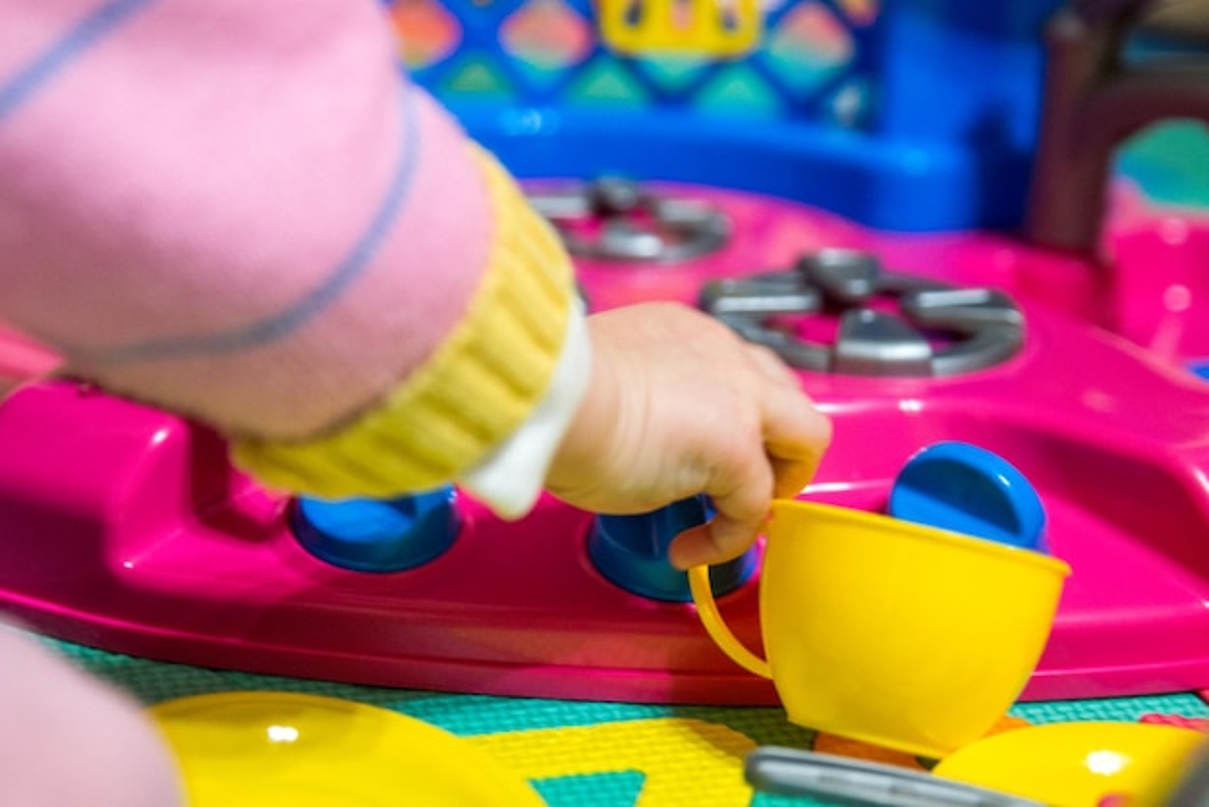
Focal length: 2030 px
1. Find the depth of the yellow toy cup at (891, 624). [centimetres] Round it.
The yellow toy cup at (891, 624) sits about 44 centimetres away.
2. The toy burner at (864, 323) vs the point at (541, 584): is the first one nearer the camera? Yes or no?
no
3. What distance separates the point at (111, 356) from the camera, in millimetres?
The depth is 383 millimetres.
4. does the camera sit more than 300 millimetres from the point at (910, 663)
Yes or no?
yes
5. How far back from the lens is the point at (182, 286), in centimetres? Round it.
Looks like 37 centimetres.
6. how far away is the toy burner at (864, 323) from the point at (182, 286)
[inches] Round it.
My estimate is 11 inches.
